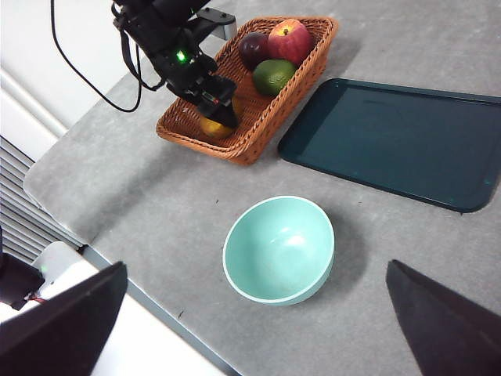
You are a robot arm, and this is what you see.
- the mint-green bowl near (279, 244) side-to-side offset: right by 26 mm
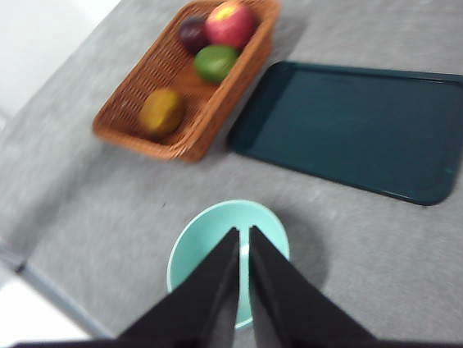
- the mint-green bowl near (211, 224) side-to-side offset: left by 32 mm
